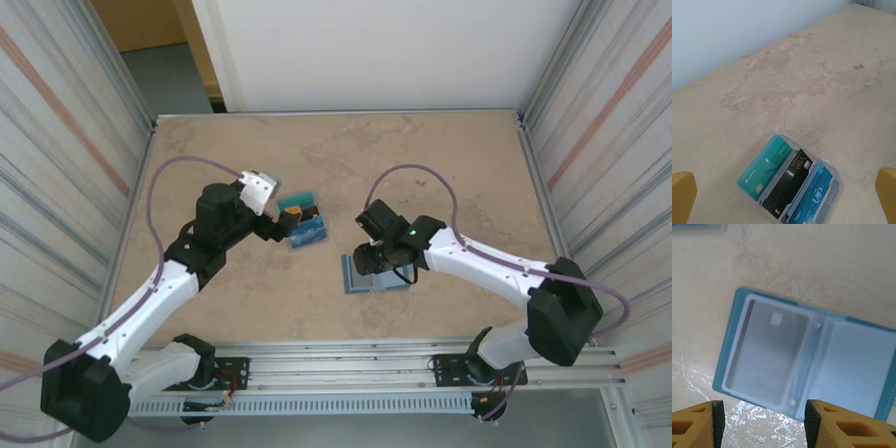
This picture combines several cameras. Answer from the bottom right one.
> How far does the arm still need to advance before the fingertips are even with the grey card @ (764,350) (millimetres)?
83 millimetres
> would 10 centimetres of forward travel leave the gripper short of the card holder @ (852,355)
no
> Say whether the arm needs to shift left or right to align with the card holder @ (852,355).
right
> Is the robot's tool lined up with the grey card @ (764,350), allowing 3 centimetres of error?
yes
